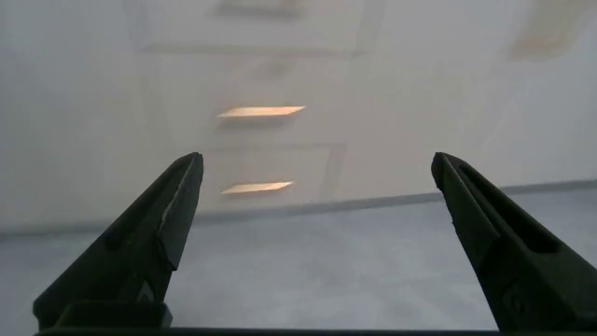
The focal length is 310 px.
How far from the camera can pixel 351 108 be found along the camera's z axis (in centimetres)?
71.7

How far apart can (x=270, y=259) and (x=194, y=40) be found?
0.567 m

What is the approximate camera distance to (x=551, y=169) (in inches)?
47.07

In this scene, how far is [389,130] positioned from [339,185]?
210 millimetres

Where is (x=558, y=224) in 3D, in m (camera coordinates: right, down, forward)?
(0.942, 0.211, 1.084)

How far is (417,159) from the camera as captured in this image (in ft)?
3.008

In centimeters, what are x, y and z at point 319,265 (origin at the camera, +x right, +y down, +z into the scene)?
(6.3, 27.0, 82.7)

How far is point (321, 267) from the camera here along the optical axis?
2.698 feet

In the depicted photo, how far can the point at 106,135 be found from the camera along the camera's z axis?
58.7 cm

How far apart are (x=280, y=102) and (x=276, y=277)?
447 millimetres

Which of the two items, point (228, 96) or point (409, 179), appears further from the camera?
point (409, 179)

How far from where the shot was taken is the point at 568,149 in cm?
113.4

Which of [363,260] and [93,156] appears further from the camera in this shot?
[363,260]

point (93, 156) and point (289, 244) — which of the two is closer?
point (93, 156)

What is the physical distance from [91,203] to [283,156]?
0.447m

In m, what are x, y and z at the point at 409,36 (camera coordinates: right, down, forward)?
(0.240, -0.272, 0.640)

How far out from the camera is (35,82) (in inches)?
19.47

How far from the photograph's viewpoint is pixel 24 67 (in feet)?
1.564

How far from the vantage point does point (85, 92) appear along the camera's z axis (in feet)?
1.724

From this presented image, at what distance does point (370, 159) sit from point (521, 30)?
18.17 inches

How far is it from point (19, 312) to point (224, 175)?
0.529 m
